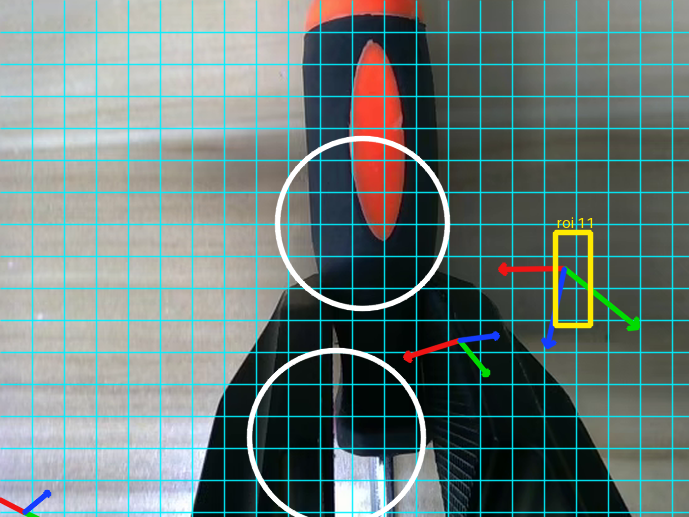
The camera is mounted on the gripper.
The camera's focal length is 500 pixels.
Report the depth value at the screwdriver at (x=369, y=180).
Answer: ~8.5 cm.
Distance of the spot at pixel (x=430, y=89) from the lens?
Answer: ~9.1 cm.
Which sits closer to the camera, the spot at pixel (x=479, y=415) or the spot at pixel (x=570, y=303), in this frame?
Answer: The spot at pixel (x=479, y=415).
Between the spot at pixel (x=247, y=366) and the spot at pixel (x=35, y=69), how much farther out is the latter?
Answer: ~4.6 cm.
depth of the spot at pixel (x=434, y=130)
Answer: ~9.0 cm.
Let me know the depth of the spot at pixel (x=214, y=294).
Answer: ~11.4 cm.
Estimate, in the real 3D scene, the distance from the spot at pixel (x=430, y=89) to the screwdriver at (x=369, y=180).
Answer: ~2.2 cm.
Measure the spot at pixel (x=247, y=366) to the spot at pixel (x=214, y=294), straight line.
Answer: ~4.7 cm.
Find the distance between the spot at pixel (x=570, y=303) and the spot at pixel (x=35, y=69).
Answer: ~13.7 cm.
